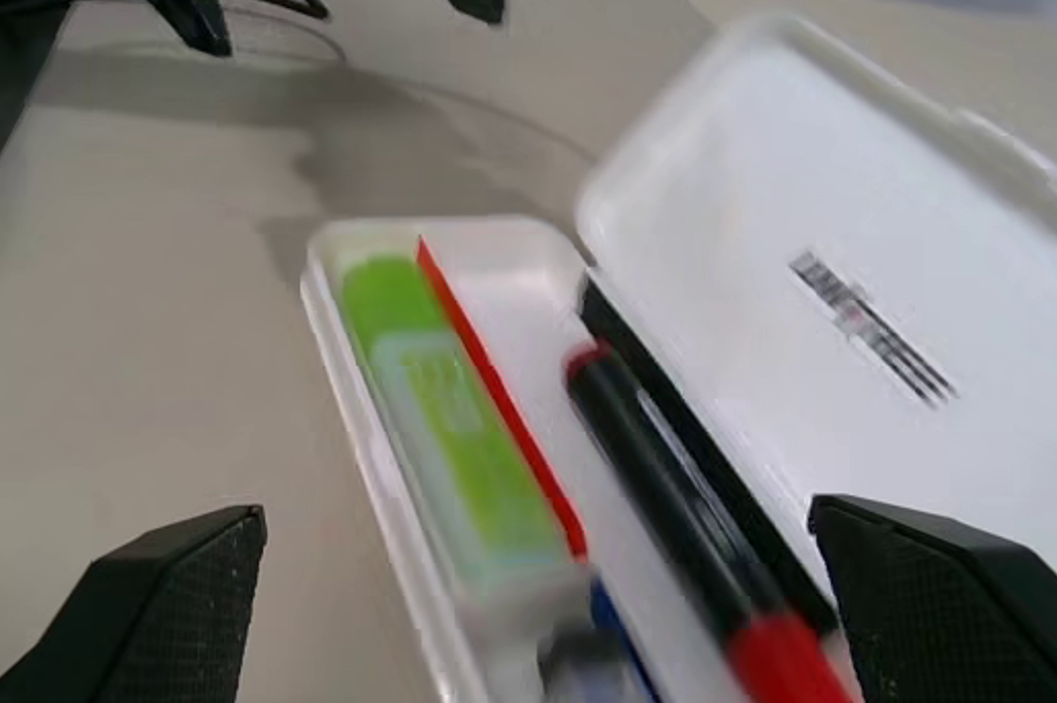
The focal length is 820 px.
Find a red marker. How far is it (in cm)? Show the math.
Position in the image: (772, 650)
Edge pixels: (686, 584), (750, 547)
Size in pixels = √((750 - 686)² + (584 - 547)²) = 74 px
Actual size ≈ 1.8 cm
Distance from the camera = focal length × actual size / size in pixels = 820 × 1.8 / 74 = 19.9 cm
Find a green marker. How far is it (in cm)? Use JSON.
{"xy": [484, 506], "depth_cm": 19.2}
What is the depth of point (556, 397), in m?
0.256
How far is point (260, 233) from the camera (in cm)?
29.1
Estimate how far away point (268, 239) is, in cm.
29.0
